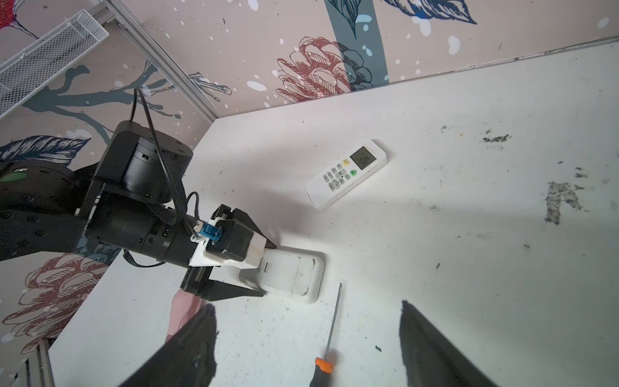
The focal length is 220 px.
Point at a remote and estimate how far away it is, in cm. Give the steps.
Position in the image: (364, 160)
Opposite edges: (310, 199), (379, 148)
Size in the image = sqrt((379 - 310)^2 + (199 - 148)^2) = 86 px
True size ≈ 12.9 cm
Depth = focal length * true size / size in the image = 220 * 12.9 / 86 = 33.0 cm
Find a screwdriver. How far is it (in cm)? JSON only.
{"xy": [323, 370], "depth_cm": 21.4}
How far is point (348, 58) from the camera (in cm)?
46.0
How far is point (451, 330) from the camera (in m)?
0.20
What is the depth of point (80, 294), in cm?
58.0
